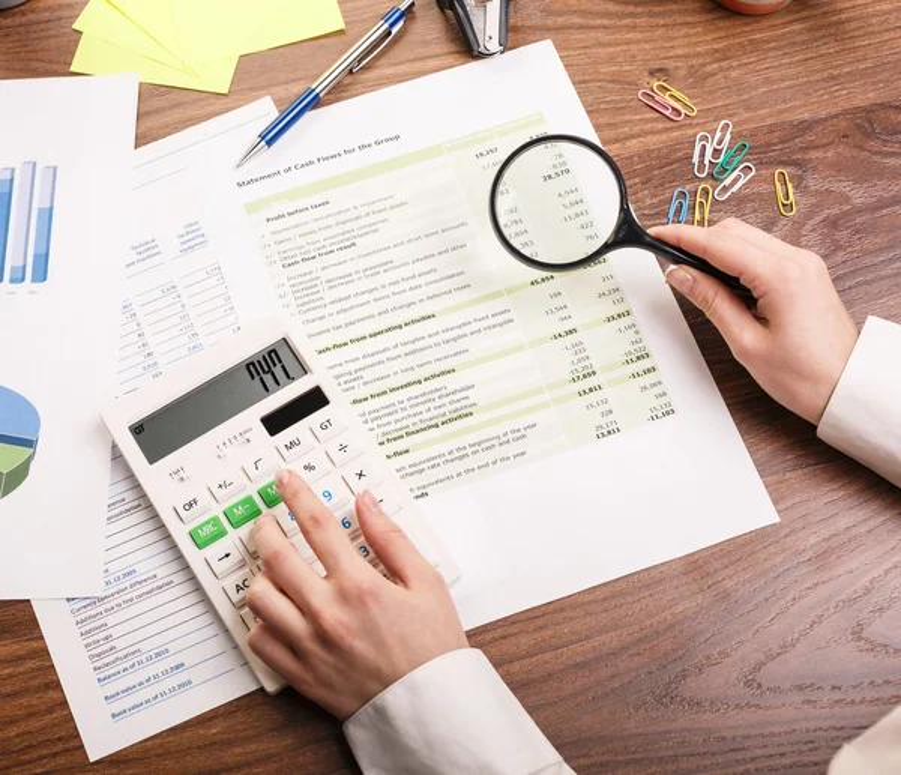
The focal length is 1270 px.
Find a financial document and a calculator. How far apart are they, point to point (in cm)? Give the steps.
Financial document: at (143, 568), depth ≈ 64.5 cm
Calculator: at (242, 455), depth ≈ 63.9 cm
Offset across the image ≈ 7.7 cm
Depth offset = 64.5 - 63.9 = 0.6 cm
Total distance = √(offset across the image² + depth offset²) = √(7.7² + 0.6²) = 7.7 cm
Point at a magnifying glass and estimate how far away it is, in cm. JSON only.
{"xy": [572, 211], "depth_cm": 69.0}
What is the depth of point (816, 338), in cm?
65.2
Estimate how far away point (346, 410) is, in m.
0.649
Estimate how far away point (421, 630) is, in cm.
61.3
